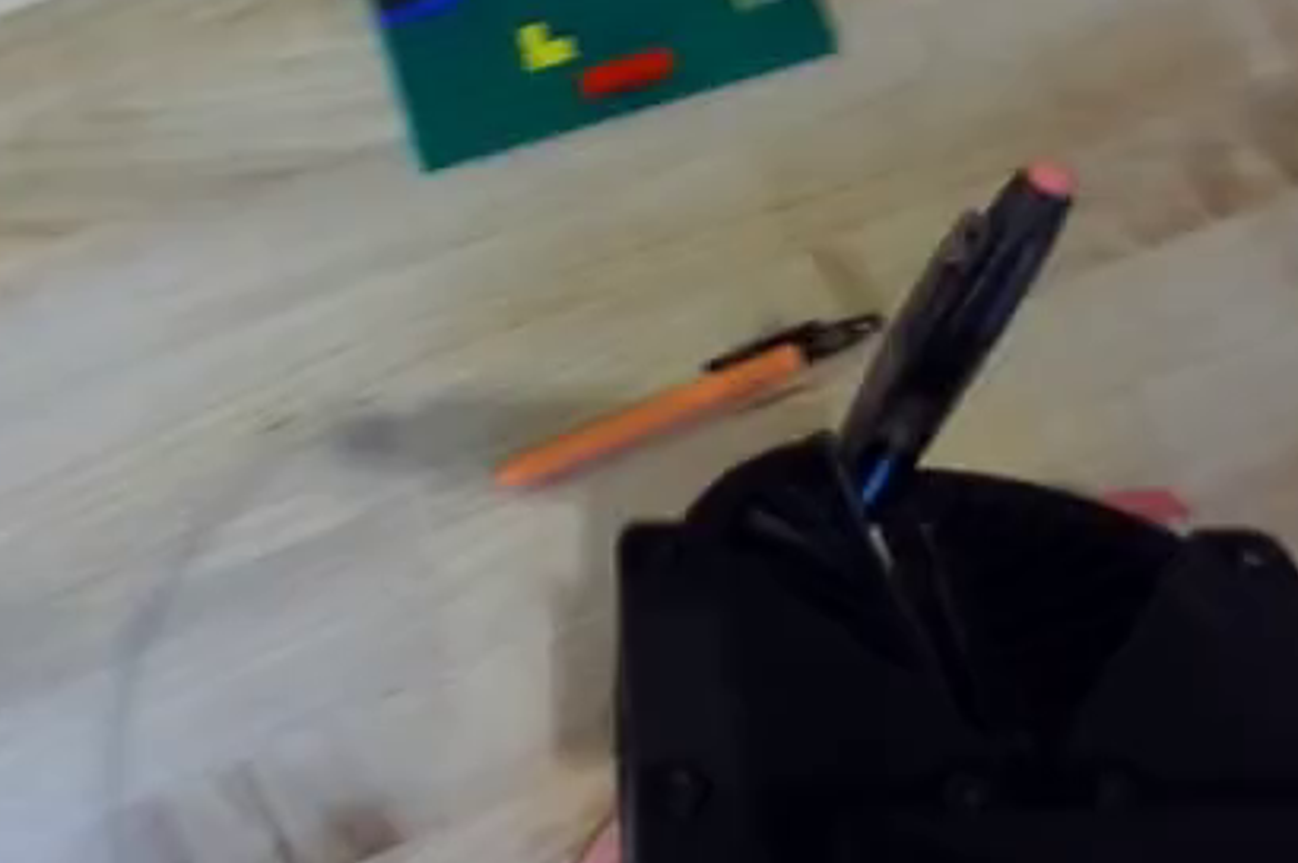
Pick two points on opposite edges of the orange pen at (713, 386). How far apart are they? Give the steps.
Physical span ≈ 14.5 cm
Edges: (500, 478), (876, 317)
Span in the image = √((876 - 500)² + (478 - 317)²) = 409 px
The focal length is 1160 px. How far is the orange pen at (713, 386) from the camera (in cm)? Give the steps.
Depth = focal length · physical span / span in the image = 1160 · 14.5 / 409 = 41.1 cm
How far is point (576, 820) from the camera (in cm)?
38.5
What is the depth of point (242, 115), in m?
0.413
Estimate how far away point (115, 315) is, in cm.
39.9
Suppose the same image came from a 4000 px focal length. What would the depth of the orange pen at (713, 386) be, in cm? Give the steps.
Depth = focal length · physical span / span in the image = 4000 · 14.5 / 409 = 141.8 cm
